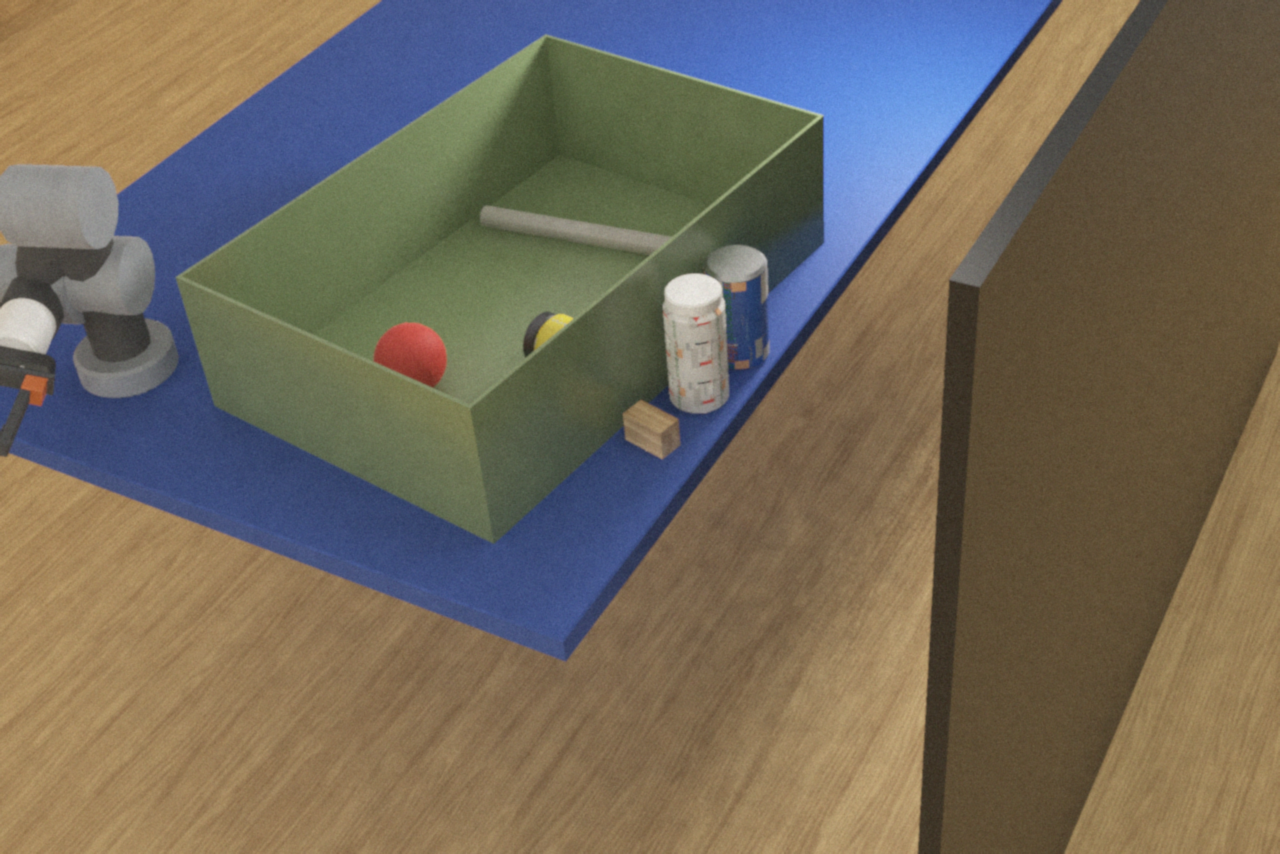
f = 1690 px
A string stretched from the can @ [742, 302] to the jar @ [696, 343] would measure 0.09 metres.
The jar @ [696, 343] is approximately 0.06 metres in width.
The range from the camera to the can is 1.75 metres.
The estimate for the length of the jar @ [696, 343] is 0.15 metres.
